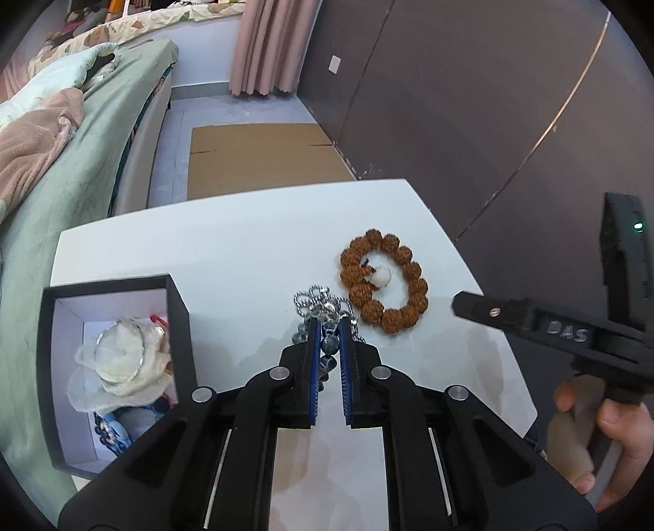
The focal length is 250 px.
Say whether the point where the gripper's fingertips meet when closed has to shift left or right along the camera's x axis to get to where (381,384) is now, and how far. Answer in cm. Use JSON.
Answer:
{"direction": "right", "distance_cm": 1.8}

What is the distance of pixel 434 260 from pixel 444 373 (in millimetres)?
124

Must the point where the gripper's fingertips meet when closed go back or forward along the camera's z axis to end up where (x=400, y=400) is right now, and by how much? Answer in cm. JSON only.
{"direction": "back", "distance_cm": 6.6}

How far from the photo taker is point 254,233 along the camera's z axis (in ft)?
0.73

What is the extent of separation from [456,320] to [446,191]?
1.822ft

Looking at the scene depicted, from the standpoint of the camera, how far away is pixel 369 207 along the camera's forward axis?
0.922ft

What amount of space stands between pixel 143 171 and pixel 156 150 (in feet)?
1.50

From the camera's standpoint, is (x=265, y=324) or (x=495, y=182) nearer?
(x=265, y=324)

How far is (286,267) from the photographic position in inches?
8.39

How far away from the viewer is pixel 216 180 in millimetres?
854

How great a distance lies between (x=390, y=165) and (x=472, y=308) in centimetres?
81.2

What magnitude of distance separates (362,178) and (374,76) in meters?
0.45

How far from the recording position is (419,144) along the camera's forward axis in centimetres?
70.3

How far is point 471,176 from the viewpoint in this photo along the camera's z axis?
56.9 cm

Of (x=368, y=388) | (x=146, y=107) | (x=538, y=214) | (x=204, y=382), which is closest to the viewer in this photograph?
(x=368, y=388)

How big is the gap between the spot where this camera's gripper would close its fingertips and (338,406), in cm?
7.7

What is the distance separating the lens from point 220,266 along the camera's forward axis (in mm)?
197

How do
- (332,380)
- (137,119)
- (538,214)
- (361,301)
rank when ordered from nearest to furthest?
(332,380), (361,301), (538,214), (137,119)

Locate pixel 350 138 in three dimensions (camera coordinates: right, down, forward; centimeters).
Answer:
(10.7, -55.4, 103.0)

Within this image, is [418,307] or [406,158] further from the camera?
[406,158]

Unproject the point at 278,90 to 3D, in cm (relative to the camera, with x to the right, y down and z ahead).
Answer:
(-33.8, -119.8, 143.6)

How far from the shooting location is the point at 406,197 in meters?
0.31

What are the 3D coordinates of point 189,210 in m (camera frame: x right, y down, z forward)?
(-0.134, -0.050, 0.216)

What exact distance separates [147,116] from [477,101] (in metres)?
1.02

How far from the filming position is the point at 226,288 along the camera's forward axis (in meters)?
0.19

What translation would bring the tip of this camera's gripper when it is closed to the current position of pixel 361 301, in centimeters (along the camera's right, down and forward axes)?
(2.9, -0.3, 7.2)

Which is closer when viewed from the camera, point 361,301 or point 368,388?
point 368,388
